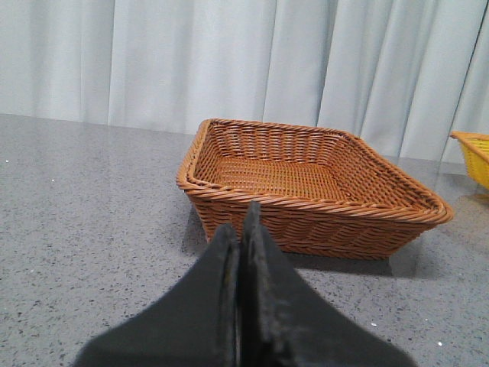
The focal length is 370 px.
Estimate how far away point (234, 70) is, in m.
0.75
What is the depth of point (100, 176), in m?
0.49
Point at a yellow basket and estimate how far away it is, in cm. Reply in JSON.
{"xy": [476, 160], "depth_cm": 59.4}
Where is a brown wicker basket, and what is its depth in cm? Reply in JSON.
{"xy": [304, 187], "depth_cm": 50.6}
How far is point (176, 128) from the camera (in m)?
0.79
